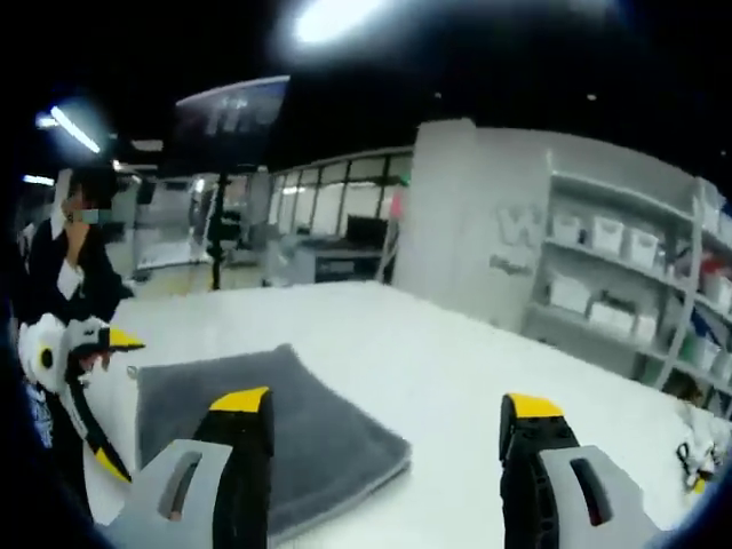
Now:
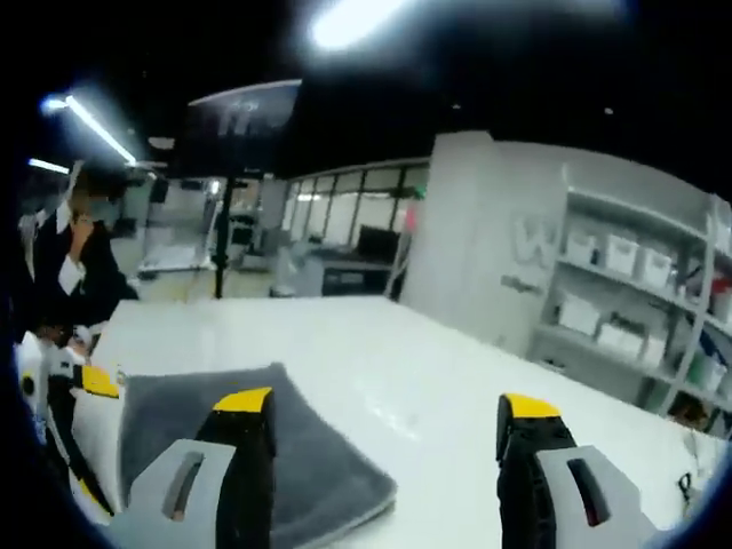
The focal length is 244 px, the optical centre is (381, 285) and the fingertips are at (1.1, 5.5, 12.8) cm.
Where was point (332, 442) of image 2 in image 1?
[348, 413]
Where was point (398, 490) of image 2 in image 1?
[412, 452]
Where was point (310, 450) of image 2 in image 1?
[327, 421]
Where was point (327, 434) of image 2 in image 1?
[343, 406]
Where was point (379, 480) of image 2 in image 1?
[394, 444]
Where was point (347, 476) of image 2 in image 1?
[364, 442]
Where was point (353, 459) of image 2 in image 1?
[370, 426]
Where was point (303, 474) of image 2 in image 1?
[321, 445]
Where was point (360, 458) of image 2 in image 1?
[377, 425]
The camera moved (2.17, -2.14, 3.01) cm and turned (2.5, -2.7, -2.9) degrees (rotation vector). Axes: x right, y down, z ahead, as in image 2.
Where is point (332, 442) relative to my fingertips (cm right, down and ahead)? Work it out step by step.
Same point in image 1: (348, 413)
Lens distortion: too large to triangulate
Estimated depth ≈ 29.2 cm
Right of the camera ≈ -7.0 cm
Down from the camera ≈ 22.5 cm
From the fingertips = (right, down, depth) - fingertips = (-7.0, 22.5, 29.2) - (1.1, 5.5, 12.8) = (-8.1, 17.0, 16.4) cm
Between the fingers? no
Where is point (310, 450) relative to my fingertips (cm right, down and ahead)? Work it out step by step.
Same point in image 1: (327, 421)
Lens distortion: too large to triangulate
Estimated depth ≈ 26.7 cm
Right of the camera ≈ -9.7 cm
Down from the camera ≈ 22.5 cm
From the fingertips = (right, down, depth) - fingertips = (-9.7, 22.5, 26.7) - (1.1, 5.5, 12.8) = (-10.8, 17.0, 13.9) cm
Between the fingers? no
